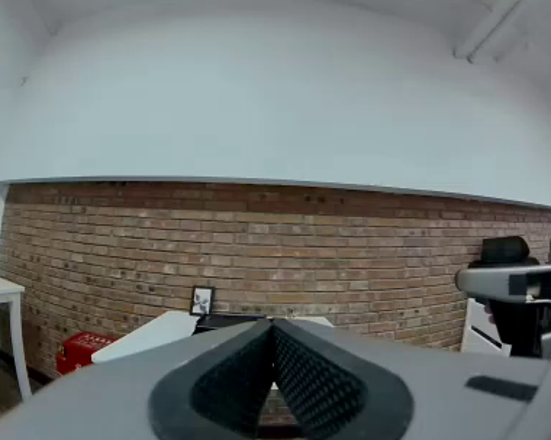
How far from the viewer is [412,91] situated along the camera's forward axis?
1126mm

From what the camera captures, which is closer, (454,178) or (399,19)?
(454,178)

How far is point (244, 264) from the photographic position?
107.7cm

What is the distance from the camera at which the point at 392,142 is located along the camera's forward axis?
1.073 metres

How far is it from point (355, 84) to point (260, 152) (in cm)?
72.5

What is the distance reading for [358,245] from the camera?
1.127m

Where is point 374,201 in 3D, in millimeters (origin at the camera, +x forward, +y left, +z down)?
(1173, -561, -98)

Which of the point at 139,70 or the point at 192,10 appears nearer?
the point at 139,70

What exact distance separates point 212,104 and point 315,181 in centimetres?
68.4

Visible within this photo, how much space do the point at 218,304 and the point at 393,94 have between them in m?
1.547

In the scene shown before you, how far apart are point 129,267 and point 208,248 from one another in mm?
453

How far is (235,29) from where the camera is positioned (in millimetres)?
1146

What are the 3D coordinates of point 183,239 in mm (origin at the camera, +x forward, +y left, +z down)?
(1075, 475, 105)

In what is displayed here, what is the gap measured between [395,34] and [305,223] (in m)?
1.590

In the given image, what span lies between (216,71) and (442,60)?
1.687m

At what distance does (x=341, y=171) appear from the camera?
3.399 feet

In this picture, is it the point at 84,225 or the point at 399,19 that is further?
the point at 399,19

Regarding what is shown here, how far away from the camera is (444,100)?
113.7 cm

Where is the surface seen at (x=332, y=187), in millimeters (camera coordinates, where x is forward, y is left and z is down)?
(1069, -288, -162)

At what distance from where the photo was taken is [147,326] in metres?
0.752

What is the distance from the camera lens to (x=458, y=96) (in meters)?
1.156
